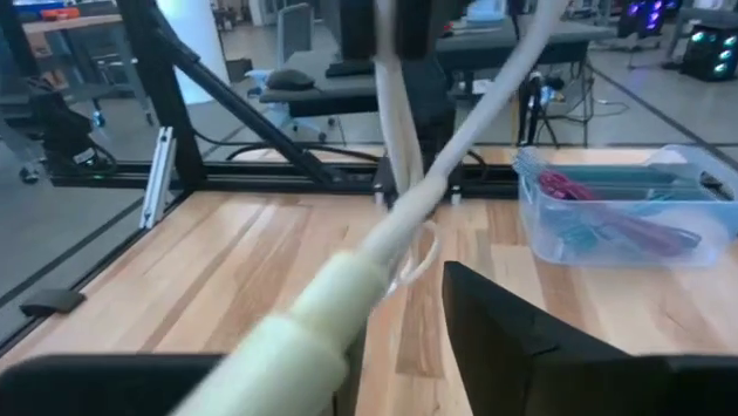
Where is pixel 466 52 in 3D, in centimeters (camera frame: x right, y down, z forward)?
(20.9, -33.3, 81.5)

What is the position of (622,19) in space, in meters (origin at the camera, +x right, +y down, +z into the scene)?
(3.079, -2.290, 4.608)

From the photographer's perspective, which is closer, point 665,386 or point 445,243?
point 665,386

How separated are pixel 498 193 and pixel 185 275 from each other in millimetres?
411

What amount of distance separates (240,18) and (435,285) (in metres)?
5.314

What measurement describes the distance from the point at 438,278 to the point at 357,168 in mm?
259

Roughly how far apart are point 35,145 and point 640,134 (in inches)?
131.44

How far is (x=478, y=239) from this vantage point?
45.2 centimetres

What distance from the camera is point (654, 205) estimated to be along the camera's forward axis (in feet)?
1.172

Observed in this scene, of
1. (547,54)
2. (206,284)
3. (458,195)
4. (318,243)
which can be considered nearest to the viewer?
(206,284)

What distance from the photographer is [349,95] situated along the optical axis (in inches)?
33.16

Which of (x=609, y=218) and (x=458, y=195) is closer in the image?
(x=609, y=218)

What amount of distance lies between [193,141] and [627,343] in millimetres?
589

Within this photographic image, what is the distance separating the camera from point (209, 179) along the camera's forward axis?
61.2cm

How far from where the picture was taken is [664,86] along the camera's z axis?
366.1 centimetres

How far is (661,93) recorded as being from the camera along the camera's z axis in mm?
3504

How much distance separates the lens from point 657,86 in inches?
144.89

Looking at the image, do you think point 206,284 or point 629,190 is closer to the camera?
point 206,284

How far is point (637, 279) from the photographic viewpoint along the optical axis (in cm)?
37.6

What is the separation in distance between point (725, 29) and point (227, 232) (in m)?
4.876

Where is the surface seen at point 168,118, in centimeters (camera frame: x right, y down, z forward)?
(-29.1, -12.9, 55.1)

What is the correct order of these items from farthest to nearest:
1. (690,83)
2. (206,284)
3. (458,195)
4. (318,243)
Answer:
(690,83), (458,195), (318,243), (206,284)

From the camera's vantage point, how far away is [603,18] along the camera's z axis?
4.648m
